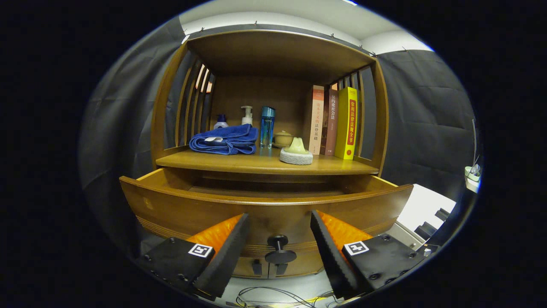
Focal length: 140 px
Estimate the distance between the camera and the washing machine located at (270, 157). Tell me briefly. The camera can't see the washing machine from here.
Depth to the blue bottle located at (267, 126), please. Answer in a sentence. Measured from the camera, the blue bottle located at (267, 126) is 21.3 in away.
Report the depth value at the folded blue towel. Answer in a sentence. As far as I can tell, the folded blue towel is 13.5 in from the camera.
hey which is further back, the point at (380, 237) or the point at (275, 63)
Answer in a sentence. Of the pair the point at (380, 237) and the point at (275, 63), the one farther out is the point at (275, 63).
